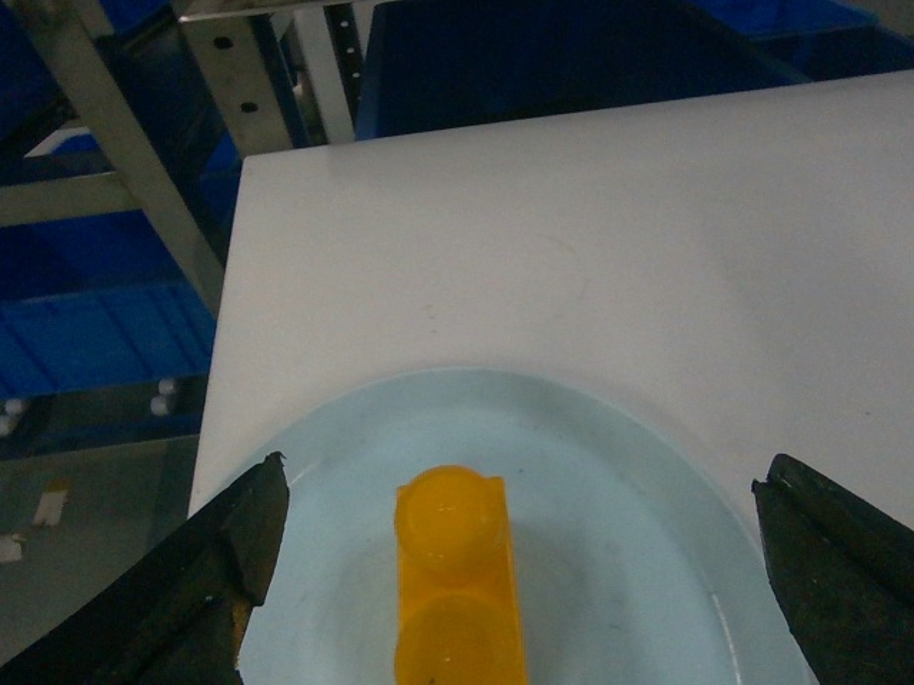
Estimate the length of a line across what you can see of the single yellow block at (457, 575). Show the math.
Real size ≈ 3.0 cm
Endpoints: (397, 575), (516, 575)
Apparent size = 516 - 397 = 119 px
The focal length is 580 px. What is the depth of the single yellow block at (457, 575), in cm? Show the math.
Depth = focal length * real size / apparent size = 580 * 3.0 / 119 = 14.6 cm
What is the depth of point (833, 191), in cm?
29.2
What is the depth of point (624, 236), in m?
0.28
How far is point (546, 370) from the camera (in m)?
0.23
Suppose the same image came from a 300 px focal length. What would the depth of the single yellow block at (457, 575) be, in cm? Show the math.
Depth = focal length * real size / apparent size = 300 * 3.0 / 119 = 7.6 cm
